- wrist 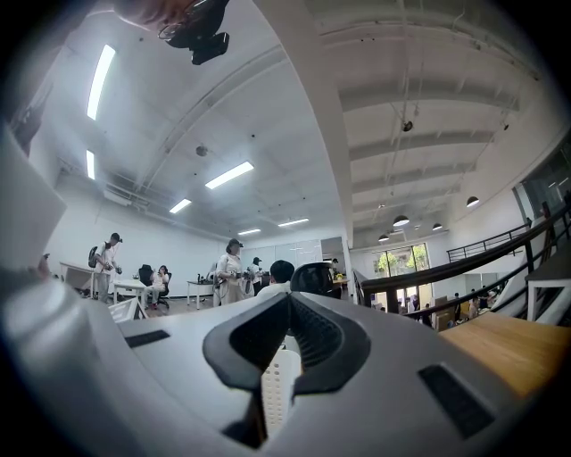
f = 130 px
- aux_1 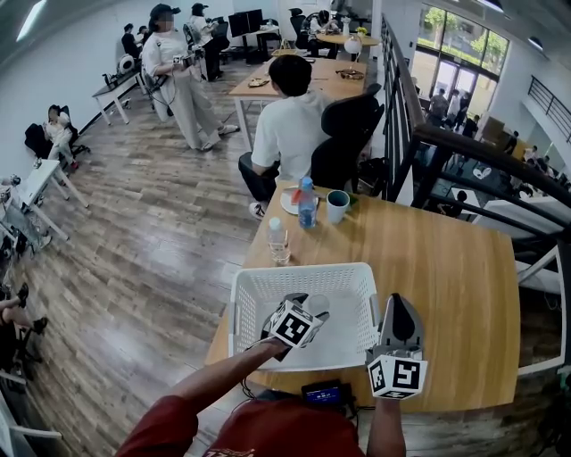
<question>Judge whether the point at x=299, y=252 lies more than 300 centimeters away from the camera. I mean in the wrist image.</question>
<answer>Yep</answer>
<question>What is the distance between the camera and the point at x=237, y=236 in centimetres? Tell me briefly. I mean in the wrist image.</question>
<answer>Somewhere near 641 centimeters.</answer>
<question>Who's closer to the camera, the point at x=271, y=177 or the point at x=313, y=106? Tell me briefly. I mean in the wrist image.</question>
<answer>The point at x=313, y=106, I think.</answer>
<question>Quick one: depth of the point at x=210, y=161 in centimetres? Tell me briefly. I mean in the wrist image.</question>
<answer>I'd estimate 281 centimeters.</answer>
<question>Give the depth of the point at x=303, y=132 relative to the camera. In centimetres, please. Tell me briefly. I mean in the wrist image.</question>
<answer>239 centimeters, roughly.</answer>
